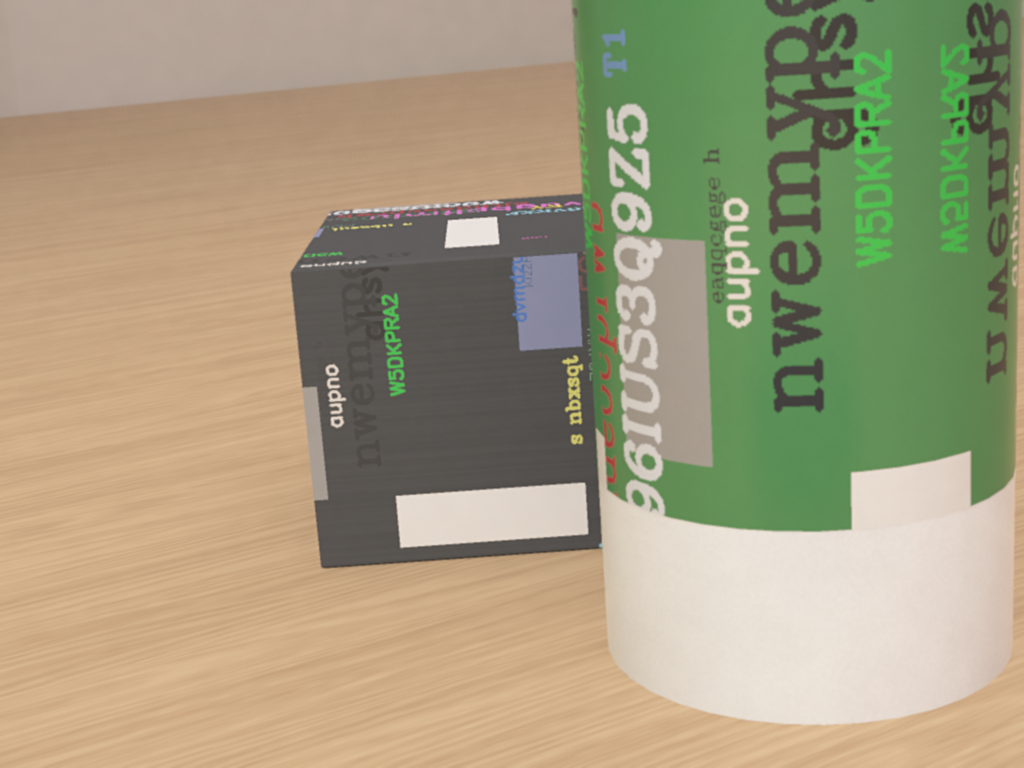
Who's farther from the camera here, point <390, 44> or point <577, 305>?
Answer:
Farther: point <390, 44>
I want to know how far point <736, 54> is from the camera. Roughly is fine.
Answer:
Its depth is about 27 centimetres.
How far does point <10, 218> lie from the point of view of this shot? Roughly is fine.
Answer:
Point <10, 218> sits about 117 centimetres away.
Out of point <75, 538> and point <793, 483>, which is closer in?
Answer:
That's point <793, 483>.
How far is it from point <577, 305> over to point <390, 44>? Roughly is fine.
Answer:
About 245 centimetres.
